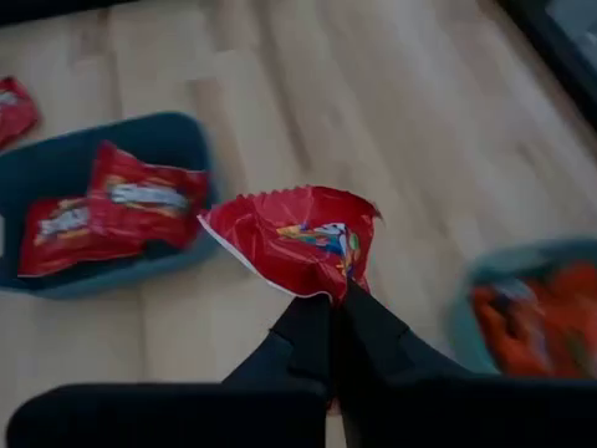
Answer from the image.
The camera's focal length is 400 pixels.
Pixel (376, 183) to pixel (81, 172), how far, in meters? 0.226 m.
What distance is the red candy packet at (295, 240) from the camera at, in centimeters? 9.8 cm.
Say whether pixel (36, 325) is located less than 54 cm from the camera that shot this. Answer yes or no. Yes.
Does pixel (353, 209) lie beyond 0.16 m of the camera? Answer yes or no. No.
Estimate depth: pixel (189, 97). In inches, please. 14.2 in.
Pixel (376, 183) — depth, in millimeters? 324 mm.
